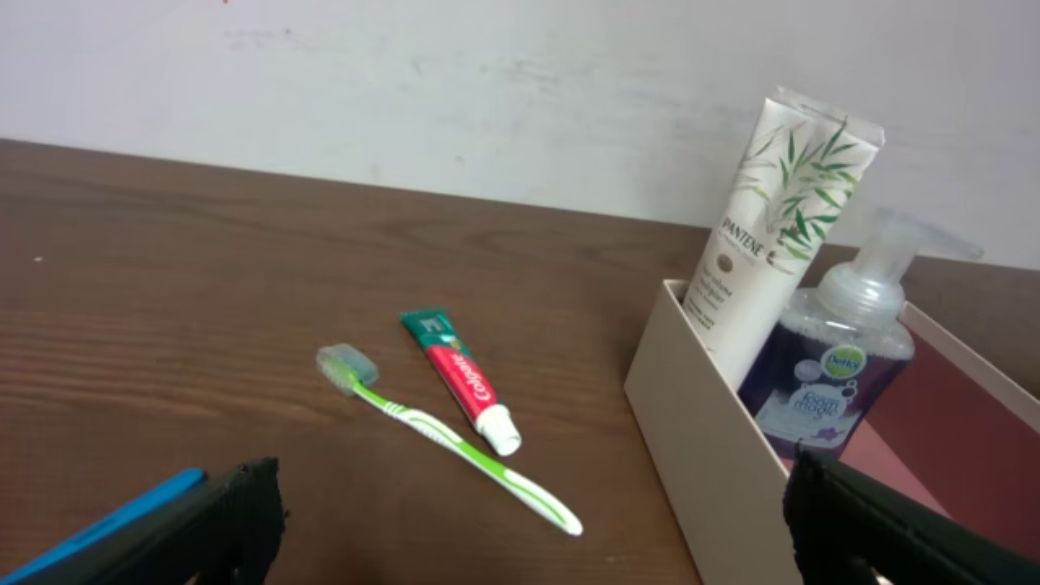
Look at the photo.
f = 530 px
Question: Which way would you flick the bottle at (836,355), left or right from the camera's view, to shrink its gap to the toothpaste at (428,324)?
Answer: left

Question: If the robot finishes with the toothpaste and moves on to the tube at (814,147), is its sideways motion in the image to the left or right?
Answer: right

Question: Using the usual image convention with the origin at the top-left corner, which has a smaller row index: the tube or the bottle at (836,355)?
Answer: the tube

